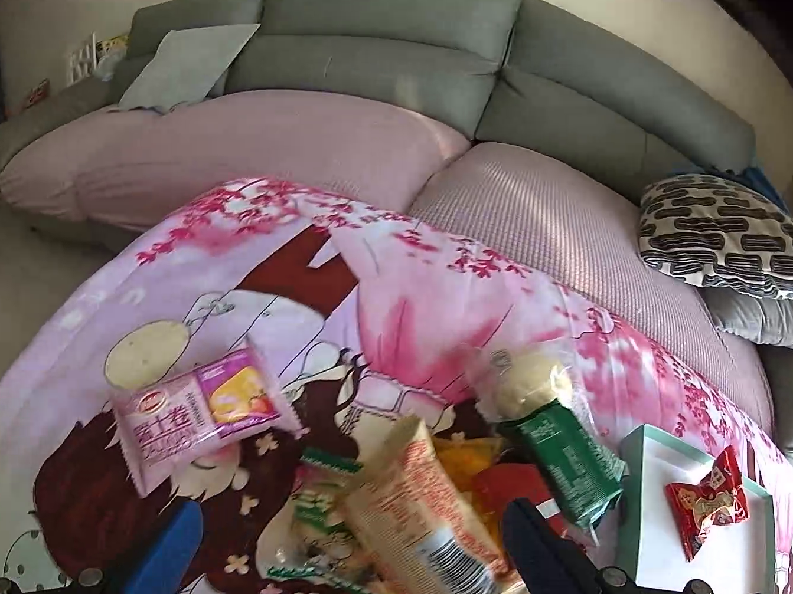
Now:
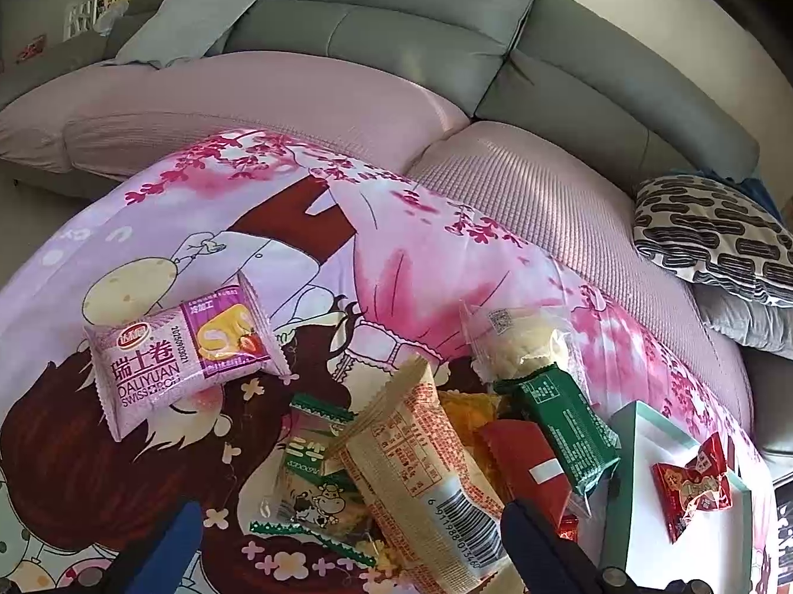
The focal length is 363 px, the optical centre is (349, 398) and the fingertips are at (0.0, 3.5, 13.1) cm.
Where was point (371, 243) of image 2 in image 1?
[374, 292]
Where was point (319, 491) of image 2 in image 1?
[329, 539]
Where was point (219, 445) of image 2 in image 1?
[238, 497]
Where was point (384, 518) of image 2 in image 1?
[382, 566]
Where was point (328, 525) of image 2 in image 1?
[338, 569]
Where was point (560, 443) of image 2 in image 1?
[559, 481]
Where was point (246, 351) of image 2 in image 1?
[257, 411]
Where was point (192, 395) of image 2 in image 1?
[211, 452]
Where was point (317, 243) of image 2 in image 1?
[321, 297]
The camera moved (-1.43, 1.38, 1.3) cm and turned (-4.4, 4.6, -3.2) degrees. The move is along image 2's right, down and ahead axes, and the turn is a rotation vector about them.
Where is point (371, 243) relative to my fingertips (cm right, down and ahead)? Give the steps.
Match in image 1: (374, 292)
Lens distortion: small
Corrected for the turn = (374, 292) rotated by (4.4, -4.6, 3.2) degrees = (352, 262)
Disparity in x = 352 − 371 = -19 px
Pixels from centre = 352 − 349 = 3 px
Depth = (focal length × move right − pixels from centre × move ahead) ÷ disparity = (363 × (-1.43) − 3 × 1.3) ÷ (-19) = (-519.09 − 3.9) ÷ (-19) = -522.99 ÷ (-19) = 27.5 cm
Right of the camera ≈ 1.8 cm
Down from the camera ≈ -12.5 cm
From the fingertips = (right, down, depth) − fingertips = (1.8, -12.5, 27.5) − (0.0, 3.5, 13.1) = (1.8, -16.0, 14.4) cm
Between the fingers? no
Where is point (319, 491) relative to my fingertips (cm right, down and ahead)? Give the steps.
Match in image 1: (329, 539)
Lens distortion: small
Corrected for the turn = (329, 539) rotated by (4.4, -4.6, 3.2) degrees = (294, 507)
Disparity in x = 294 − 319 = -25 px
Pixels from centre = 294 − 349 = -55 px
Depth = (focal length × move right − pixels from centre × move ahead) ÷ disparity = (363 × (-1.43) − (-55) × 1.3) ÷ (-25) = (-519.09 − (-71.5)) ÷ (-25) = -447.59 ÷ (-25) = 17.9 cm
Right of the camera = (x − centre x) × depth ÷ focal length = (319 − 349) × 17.9 ÷ 363 = -1.5 cm
Down from the camera = (y − centre y) × depth ÷ focal length = (491 − 398) × 17.9 ÷ 363 = 4.6 cm
From the fingertips = (right, down, depth) − fingertips = (-1.5, 4.6, 17.9) − (0.0, 3.5, 13.1) = (-1.5, 1.1, 4.8) cm
Between the fingers? no
